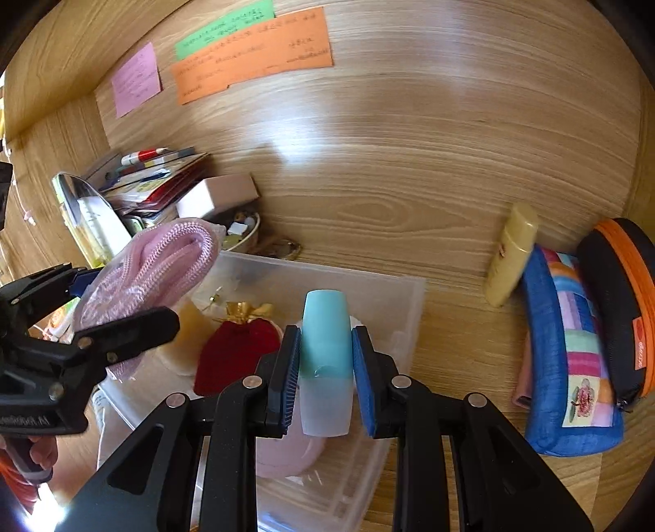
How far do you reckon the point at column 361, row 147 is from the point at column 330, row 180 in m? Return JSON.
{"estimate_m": 0.049}

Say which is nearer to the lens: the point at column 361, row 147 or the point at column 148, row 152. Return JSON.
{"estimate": "point at column 361, row 147"}

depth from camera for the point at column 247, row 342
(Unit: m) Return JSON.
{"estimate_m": 0.196}

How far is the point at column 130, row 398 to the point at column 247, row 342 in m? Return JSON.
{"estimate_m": 0.155}

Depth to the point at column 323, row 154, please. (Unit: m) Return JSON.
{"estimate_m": 0.231}

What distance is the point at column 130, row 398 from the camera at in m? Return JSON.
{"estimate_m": 0.180}

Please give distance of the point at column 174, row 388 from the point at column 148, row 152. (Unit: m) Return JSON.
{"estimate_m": 0.304}

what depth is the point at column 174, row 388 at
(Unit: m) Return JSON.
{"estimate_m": 0.192}

